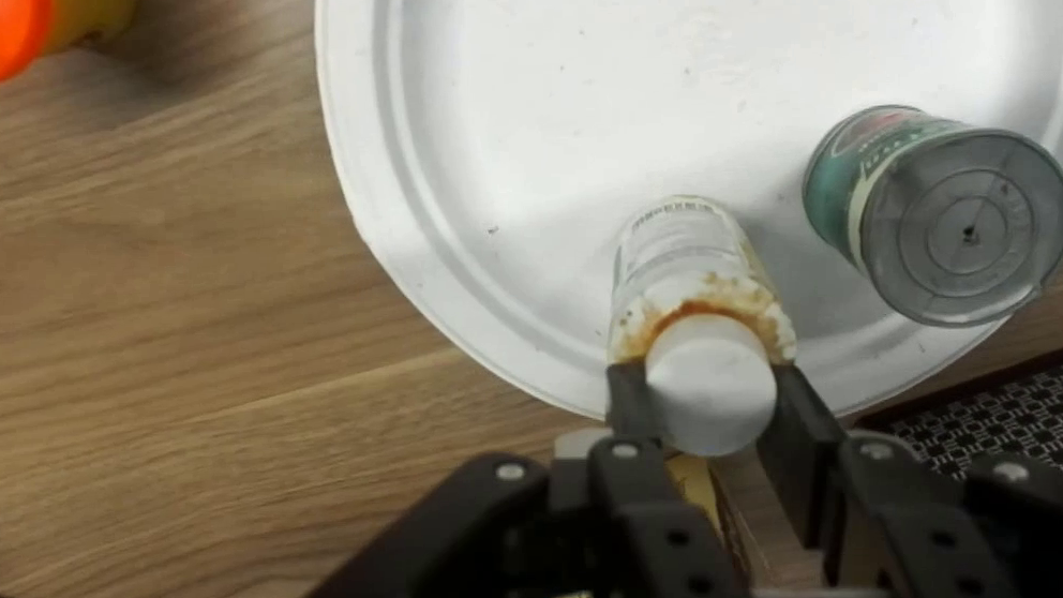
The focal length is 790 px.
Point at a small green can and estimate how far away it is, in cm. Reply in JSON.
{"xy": [969, 225], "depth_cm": 17.1}
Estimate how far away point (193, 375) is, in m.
0.272
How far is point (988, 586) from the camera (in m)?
0.089
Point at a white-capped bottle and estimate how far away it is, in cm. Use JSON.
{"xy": [709, 391], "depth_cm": 15.4}
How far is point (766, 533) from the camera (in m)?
0.286
